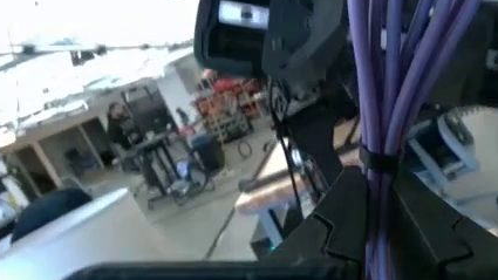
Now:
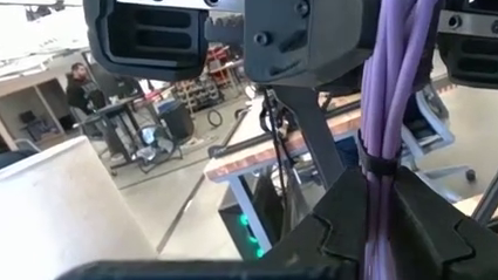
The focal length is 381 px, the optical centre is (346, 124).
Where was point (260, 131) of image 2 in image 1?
[288, 166]
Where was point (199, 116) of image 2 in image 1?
[230, 147]
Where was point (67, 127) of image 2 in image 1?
[107, 162]
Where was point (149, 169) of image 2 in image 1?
[183, 201]
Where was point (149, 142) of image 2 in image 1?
[183, 175]
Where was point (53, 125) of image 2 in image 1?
[94, 161]
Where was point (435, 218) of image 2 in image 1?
on the gripper
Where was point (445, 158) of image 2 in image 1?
[473, 185]
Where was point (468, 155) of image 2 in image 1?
[496, 182]
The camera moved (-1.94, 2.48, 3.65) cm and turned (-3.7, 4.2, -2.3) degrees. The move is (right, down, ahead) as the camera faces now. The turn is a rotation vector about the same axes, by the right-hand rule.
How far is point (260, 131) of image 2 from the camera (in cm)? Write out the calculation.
Same point in image 1: (288, 166)
Lens distortion: small
Corrected for the turn = (288, 166) rotated by (3.7, -4.2, 2.3) degrees = (258, 139)
Shift in y = 139 - 131 = 8 px, too small to triangulate
Depth by eye ≈ 193.5 cm
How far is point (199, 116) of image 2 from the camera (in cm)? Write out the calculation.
Same point in image 1: (230, 147)
Lens distortion: small
Corrected for the turn = (230, 147) rotated by (3.7, -4.2, 2.3) degrees = (199, 117)
Shift in y = 117 - 116 = 1 px, too small to triangulate
Depth by eye ≈ 544.6 cm
